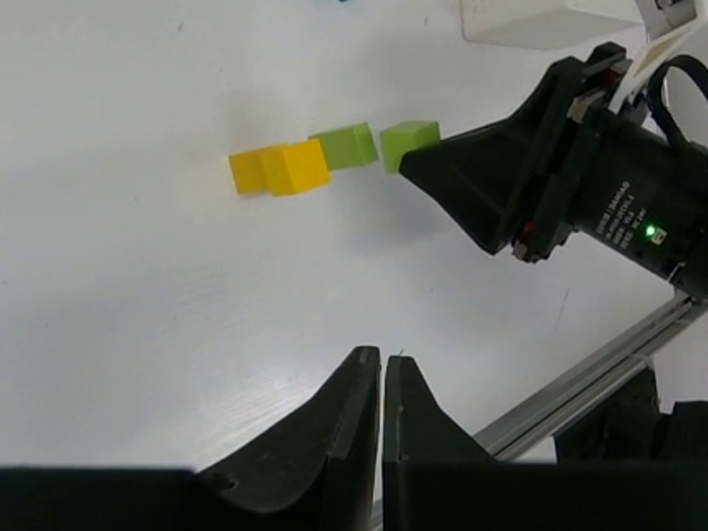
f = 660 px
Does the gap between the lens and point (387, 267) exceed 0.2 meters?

yes

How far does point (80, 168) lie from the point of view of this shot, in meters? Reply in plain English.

The estimated depth of point (80, 168) from the camera is 0.361 meters.

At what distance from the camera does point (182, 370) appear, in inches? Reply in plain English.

The camera sees point (182, 370) at a depth of 15.6 inches.

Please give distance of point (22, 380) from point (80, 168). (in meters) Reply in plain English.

Point (22, 380) and point (80, 168) are 0.114 meters apart.

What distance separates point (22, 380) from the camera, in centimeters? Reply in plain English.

Seen from the camera, point (22, 380) lies at a depth of 34.4 centimeters.

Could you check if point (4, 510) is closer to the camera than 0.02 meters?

no

